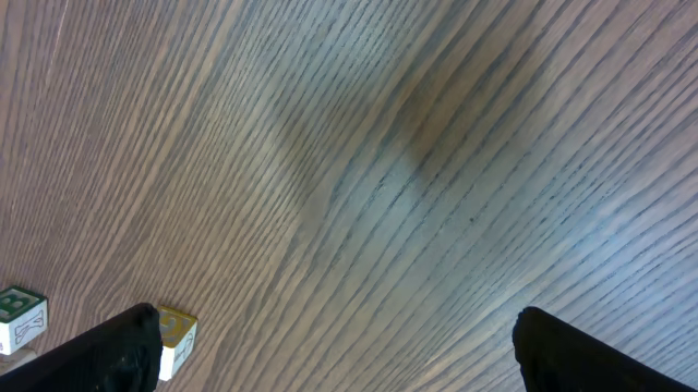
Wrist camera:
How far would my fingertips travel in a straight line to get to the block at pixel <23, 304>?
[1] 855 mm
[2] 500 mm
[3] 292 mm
3
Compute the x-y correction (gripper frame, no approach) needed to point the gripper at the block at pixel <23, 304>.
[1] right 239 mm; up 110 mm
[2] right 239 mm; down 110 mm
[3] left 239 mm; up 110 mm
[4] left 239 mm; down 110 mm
4
